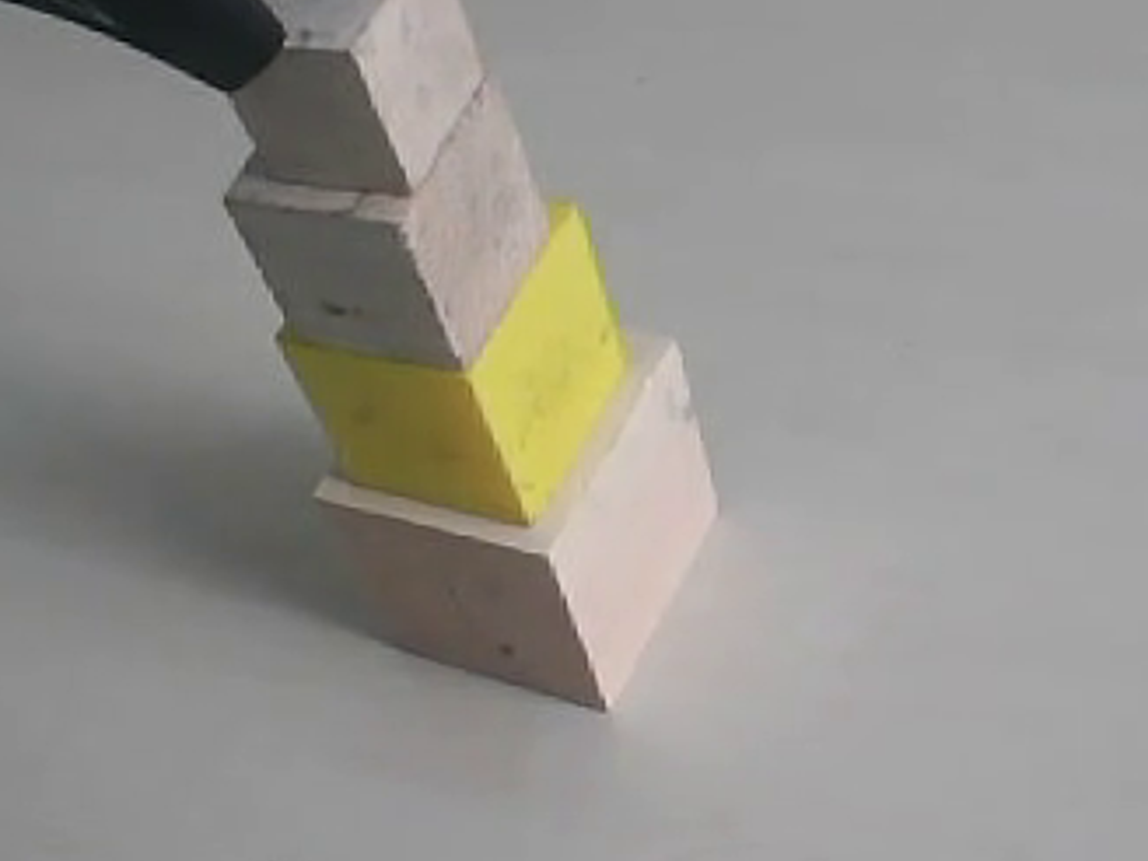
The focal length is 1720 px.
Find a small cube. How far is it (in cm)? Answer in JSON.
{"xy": [365, 92], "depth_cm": 35.7}
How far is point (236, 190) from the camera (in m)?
0.399
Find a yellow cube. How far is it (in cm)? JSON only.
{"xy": [481, 439], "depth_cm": 43.6}
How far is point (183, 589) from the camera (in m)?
0.599
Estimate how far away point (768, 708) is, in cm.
50.7
